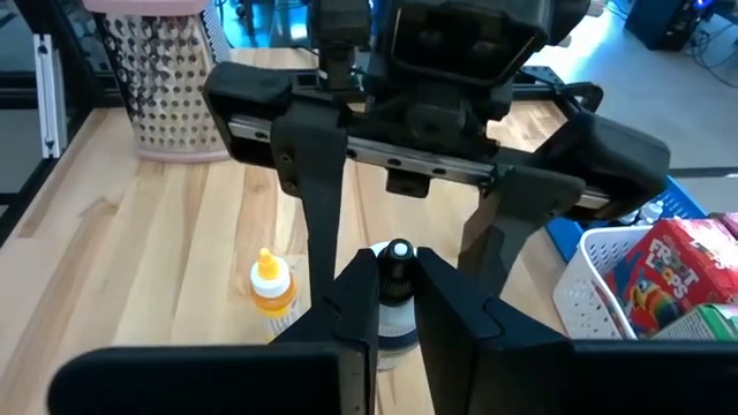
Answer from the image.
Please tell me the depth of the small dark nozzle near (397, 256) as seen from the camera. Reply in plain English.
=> The distance between the lens and the small dark nozzle near (397, 256) is 9.9 centimeters.
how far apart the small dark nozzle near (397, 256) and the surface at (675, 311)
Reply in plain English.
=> Between the small dark nozzle near (397, 256) and the surface at (675, 311), the distance is 29.6 centimeters.
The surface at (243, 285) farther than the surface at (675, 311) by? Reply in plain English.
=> Along the viewing axis, the surface at (243, 285) lies beyond the surface at (675, 311) by 8.6 centimeters.
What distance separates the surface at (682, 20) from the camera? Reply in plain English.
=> The distance between the lens and the surface at (682, 20) is 254.6 centimeters.
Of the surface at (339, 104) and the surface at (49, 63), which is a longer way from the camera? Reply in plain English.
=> Of the surface at (339, 104) and the surface at (49, 63), the more distant from the viewpoint is the surface at (49, 63).
